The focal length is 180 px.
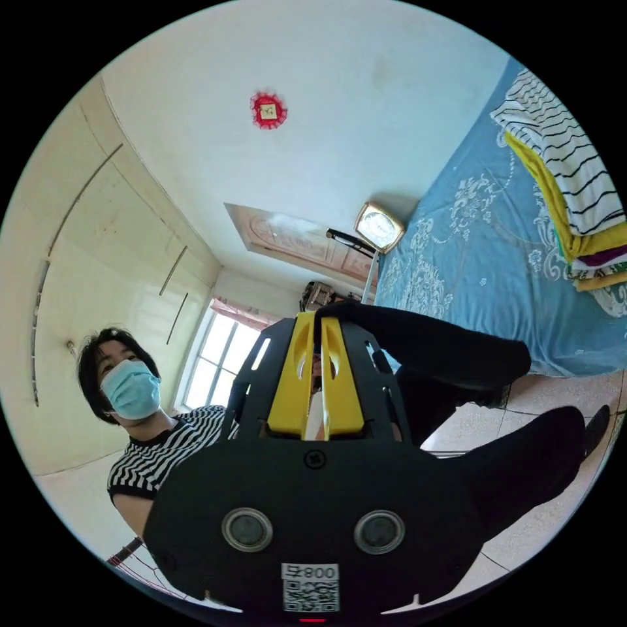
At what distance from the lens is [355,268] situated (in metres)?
2.729

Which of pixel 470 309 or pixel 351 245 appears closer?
pixel 470 309

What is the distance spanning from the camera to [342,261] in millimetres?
2650

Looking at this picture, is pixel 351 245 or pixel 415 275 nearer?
pixel 415 275

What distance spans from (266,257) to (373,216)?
2219mm

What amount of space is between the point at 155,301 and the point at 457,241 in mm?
4011

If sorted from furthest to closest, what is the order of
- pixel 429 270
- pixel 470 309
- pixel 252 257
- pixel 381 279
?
1. pixel 252 257
2. pixel 381 279
3. pixel 429 270
4. pixel 470 309

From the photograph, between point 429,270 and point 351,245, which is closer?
point 429,270

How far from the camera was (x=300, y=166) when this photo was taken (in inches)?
47.65

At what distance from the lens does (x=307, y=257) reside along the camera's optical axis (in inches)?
115.05

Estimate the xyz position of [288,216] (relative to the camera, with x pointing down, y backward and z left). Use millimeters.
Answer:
(-1246, -2013, 346)

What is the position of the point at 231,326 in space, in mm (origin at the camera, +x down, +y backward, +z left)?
(176, -4353, 2161)

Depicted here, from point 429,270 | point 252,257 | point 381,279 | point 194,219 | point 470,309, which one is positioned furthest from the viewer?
point 252,257

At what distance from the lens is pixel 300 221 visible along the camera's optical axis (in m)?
2.041

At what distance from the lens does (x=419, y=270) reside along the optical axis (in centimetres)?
94.2

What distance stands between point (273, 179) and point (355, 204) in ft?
2.672

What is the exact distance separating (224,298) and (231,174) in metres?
3.184

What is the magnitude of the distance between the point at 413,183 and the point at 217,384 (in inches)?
206.68

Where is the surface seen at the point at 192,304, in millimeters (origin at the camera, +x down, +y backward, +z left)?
(-334, -3650, 2846)

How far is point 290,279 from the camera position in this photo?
375.3 cm

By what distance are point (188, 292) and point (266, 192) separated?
295.3 centimetres

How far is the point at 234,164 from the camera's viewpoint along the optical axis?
1.278 m

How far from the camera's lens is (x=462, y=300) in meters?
0.533
